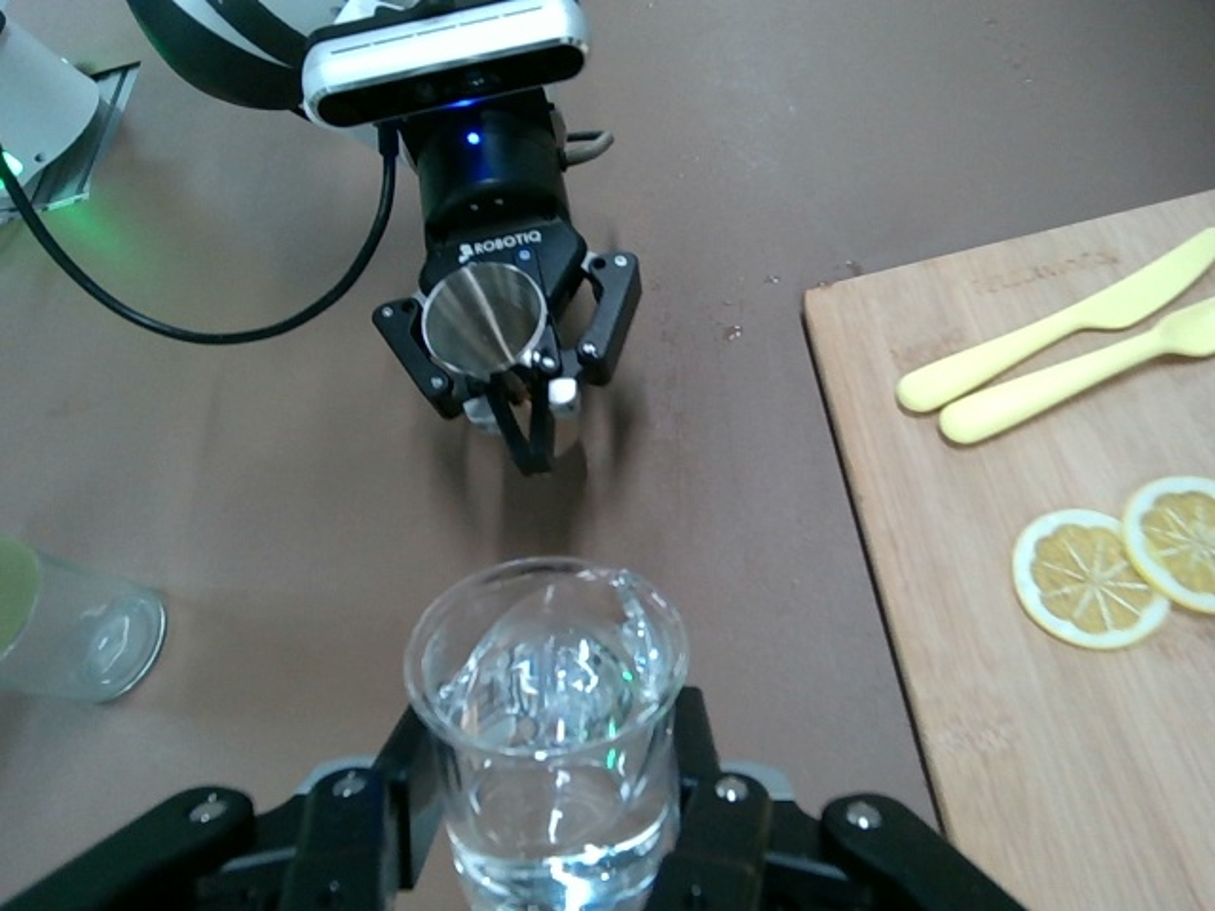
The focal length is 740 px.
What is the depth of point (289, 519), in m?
0.45
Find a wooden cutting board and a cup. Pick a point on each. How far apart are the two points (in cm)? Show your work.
Wooden cutting board: at (1069, 754), depth ~ 28.2 cm
Cup: at (545, 669), depth ~ 15.3 cm
Difference across the image ~ 20.4 cm
Depth difference = 28.2 - 15.3 = 12.9 cm
Total distance = sqrt(difference across the image**2 + depth difference**2) = sqrt(20.4**2 + 12.9**2) = 24.1 cm
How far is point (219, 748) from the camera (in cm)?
39.7
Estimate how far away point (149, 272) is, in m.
0.60
